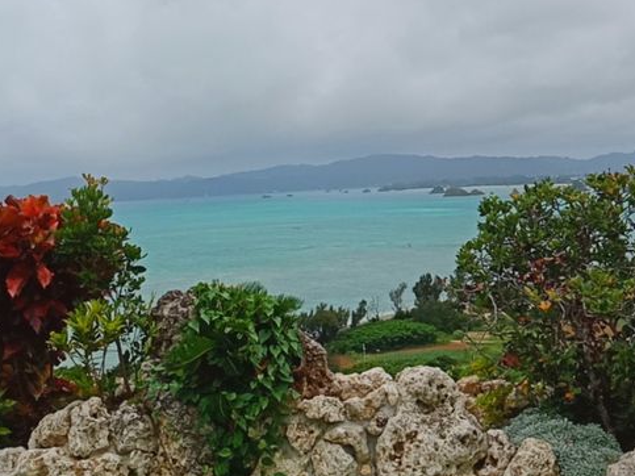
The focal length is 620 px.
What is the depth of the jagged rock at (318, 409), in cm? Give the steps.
Edge pixels: (298, 409), (344, 409)
Physical size ~ 26.9 cm
Size in the image = 344 - 298 = 46 px
Distance from the camera = focal length * physical size / size in the image = 620 * 26.9 / 46 = 362.6 cm
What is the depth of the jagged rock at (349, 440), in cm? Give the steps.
Edge pixels: (326, 430), (370, 457)
Physical size ~ 30.0 cm
Size in the image = sqrt((370 - 326)**2 + (457 - 430)**2) = 52 px
Distance from the camera = focal length * physical size / size in the image = 620 * 30.0 / 52 = 357.7 cm
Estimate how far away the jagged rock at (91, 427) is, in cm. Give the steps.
Edge pixels: (89, 399), (89, 457)
Physical size ~ 34.7 cm
Size in the image = 457 - 399 = 58 px
Distance from the camera = focal length * physical size / size in the image = 620 * 34.7 / 58 = 370.9 cm
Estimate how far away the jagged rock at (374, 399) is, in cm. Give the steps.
Edge pixels: (347, 416), (397, 394)
Physical size ~ 32.4 cm
Size in the image = sqrt((397 - 347)**2 + (416 - 394)**2) = 55 px
Distance from the camera = focal length * physical size / size in the image = 620 * 32.4 / 55 = 365.2 cm
